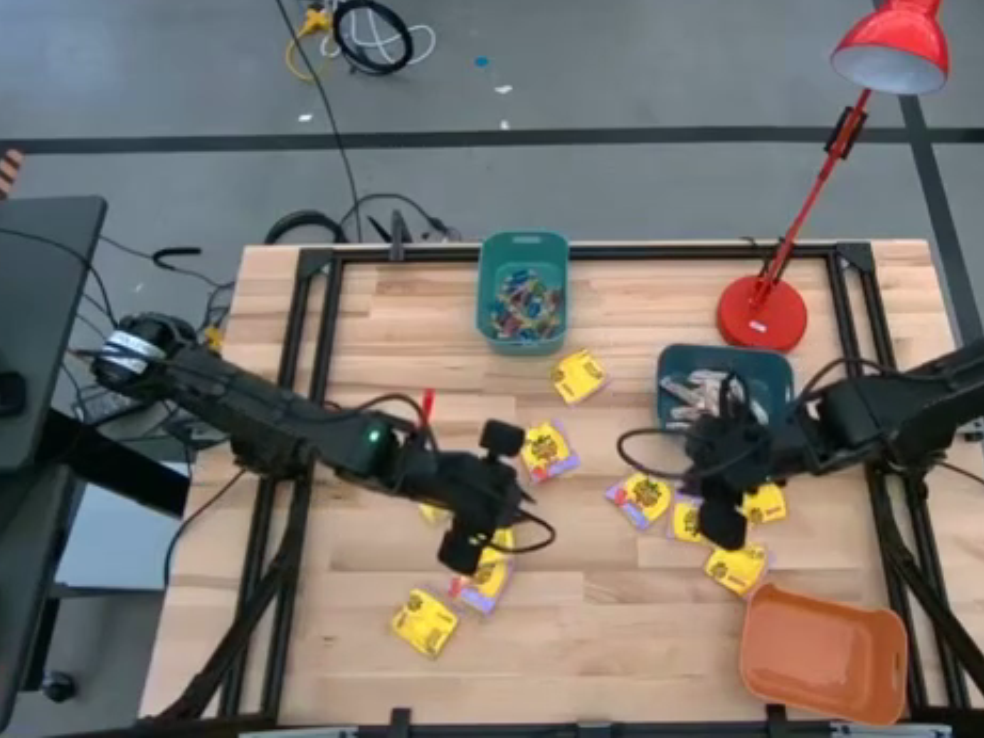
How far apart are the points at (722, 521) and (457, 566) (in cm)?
31.2
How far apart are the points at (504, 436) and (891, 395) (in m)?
0.43
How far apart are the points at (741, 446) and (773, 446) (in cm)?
3.5
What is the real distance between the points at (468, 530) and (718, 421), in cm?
32.8
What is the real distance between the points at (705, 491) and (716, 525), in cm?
5.9
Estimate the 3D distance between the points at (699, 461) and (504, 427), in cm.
24.1
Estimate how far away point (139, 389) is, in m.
0.66
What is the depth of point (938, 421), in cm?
86.8
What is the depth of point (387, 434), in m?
0.73
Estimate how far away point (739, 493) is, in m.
0.80
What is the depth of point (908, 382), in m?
0.67
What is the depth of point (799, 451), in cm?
68.4
